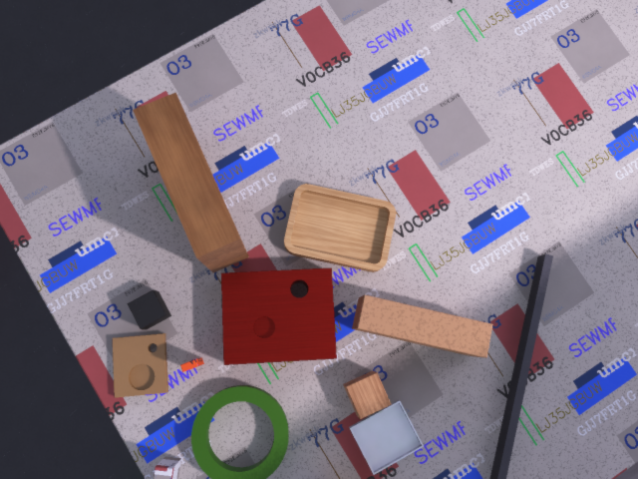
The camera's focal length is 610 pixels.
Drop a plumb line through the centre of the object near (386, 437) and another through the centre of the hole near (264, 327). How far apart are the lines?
189 mm.

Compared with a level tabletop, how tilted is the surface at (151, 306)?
0 deg.

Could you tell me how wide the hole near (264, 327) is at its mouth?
24 mm.

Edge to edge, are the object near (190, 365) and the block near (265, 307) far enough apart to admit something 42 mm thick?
No.

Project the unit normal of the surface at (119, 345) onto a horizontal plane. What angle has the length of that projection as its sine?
0 deg.

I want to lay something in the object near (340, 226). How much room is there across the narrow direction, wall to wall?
71 mm.

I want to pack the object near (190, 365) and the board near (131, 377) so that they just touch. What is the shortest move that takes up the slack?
24 mm.

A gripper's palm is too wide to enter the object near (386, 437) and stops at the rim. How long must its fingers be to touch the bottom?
8 mm.

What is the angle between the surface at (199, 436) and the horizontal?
0 deg.

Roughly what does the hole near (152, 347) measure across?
11 mm.

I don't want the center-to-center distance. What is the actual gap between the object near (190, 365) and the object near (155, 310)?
58 mm.

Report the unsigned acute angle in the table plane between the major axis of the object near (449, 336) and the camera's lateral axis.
13 deg.

